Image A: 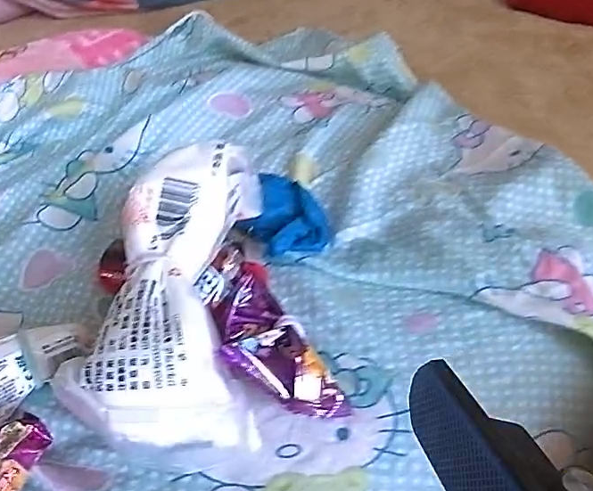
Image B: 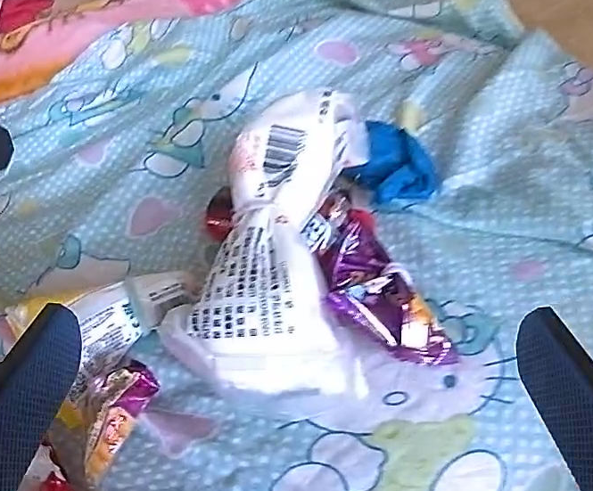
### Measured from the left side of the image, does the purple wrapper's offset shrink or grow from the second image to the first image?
Shrink.

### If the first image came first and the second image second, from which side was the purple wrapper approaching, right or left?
Left.

